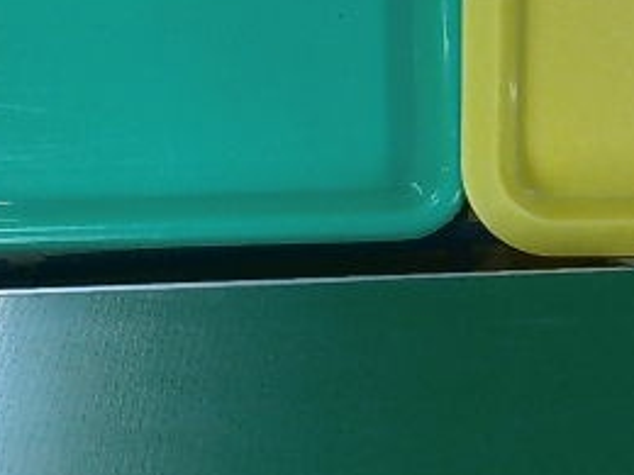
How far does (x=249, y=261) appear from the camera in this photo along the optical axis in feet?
1.554

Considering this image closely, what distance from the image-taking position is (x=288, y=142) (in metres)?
0.476

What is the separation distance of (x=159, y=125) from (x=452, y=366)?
0.538ft

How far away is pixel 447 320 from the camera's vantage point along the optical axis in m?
0.403

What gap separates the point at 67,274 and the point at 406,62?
0.165 meters

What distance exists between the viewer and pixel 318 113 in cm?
47.5

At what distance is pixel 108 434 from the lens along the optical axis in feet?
1.342

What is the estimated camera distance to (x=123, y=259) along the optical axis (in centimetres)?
47.5

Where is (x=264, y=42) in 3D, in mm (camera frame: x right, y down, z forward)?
(-21, -79, 475)

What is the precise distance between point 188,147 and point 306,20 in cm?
7.0

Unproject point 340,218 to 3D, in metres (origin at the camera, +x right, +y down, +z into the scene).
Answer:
(0.009, -0.007, 0.450)

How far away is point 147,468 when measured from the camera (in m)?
0.409

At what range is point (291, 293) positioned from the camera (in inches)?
15.94

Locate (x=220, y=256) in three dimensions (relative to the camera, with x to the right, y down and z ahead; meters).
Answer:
(-0.040, 0.008, 0.473)

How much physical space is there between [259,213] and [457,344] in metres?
0.102

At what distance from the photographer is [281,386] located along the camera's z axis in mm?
406
